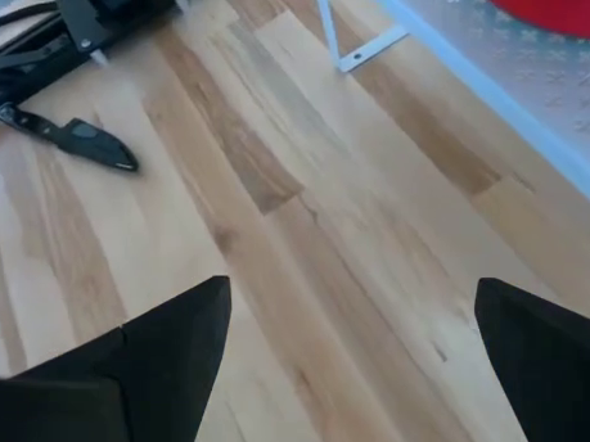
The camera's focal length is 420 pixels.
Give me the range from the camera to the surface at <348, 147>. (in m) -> About 0.341 m.
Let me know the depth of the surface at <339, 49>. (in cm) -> Roughly 38.3 cm from the viewpoint.
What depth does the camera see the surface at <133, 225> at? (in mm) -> The depth is 366 mm.
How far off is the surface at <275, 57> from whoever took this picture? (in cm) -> Estimated at 40.0 cm.
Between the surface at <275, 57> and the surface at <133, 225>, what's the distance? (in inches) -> The distance is about 8.0 in.
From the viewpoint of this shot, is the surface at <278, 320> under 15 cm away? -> No
